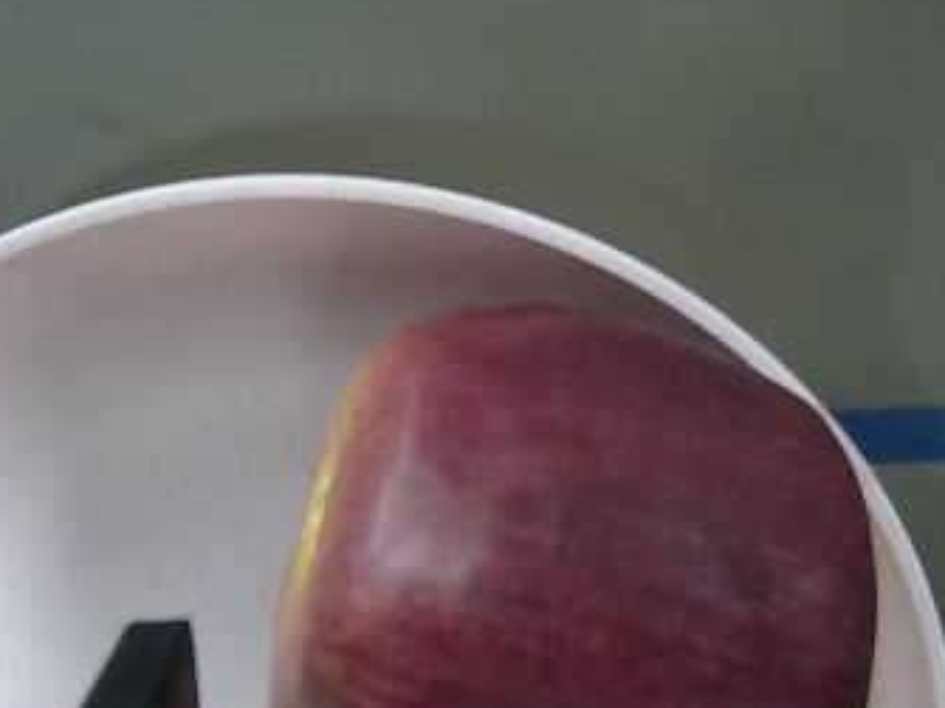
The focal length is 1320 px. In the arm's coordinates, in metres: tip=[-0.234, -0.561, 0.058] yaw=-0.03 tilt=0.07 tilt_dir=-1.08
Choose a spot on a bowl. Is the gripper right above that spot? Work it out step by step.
Bowl: pixel (60, 447)
Going straight down, the gripper lands at: (577, 656)
Gap right in the picture ≈ -0.077 m
Gap up in the picture ≈ 0.010 m
Picture right, in the arm's axes = (cos(yaw), sin(yaw)) = (cos(-0.03), sin(-0.03)) = (1.000, -0.030)
Picture up, in the arm's axes = (-sin(yaw), cos(yaw)) = (0.030, 1.000)
Move = gap right * picture right + gap up * picture up = -0.077 * (1.000, -0.030) + 0.010 * (0.030, 1.000) = (-0.077, 0.012) m
New position = tip + move = (-0.234, -0.561) + (-0.077, 0.012) = (-0.311, -0.549) m
Length of the move = sqrt((-0.077)^2 + 0.012^2) = 0.078 m
Lined up (within 0.02 m)? 0.078 >= 0.02, so no
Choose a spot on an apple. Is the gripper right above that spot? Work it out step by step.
Apple: pixel (576, 638)
Going straight down, the gripper lands at: (577, 656)
Gap right in the picture ≈ -0.001 m
Gap up in the picture ≈ 0.012 m
Picture right, in the arm's axes = (cos(yaw), sin(yaw)) = (cos(-0.03), sin(-0.03)) = (1.000, -0.030)
Picture up, in the arm's axes = (-sin(yaw), cos(yaw)) = (0.030, 1.000)
Move = gap right * picture right + gap up * picture up = -0.001 * (1.000, -0.030) + 0.012 * (0.030, 1.000) = (-0.001, 0.012) m
New position = tip + move = (-0.234, -0.561) + (-0.001, 0.012) = (-0.235, -0.549) m
Length of the move = sqrt((-0.001)^2 + 0.012^2) = 0.012 m
Lined up (within 0.02 m)? 0.012 < 0.02, so yes
